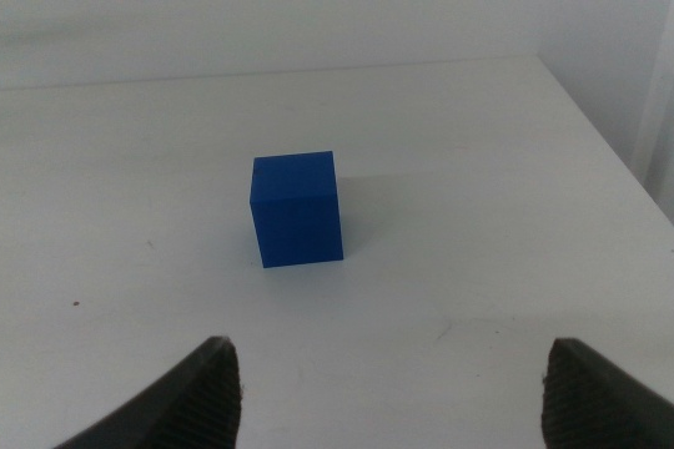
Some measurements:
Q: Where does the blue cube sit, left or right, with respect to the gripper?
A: left
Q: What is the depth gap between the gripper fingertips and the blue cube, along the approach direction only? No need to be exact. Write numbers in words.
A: twenty-one centimetres
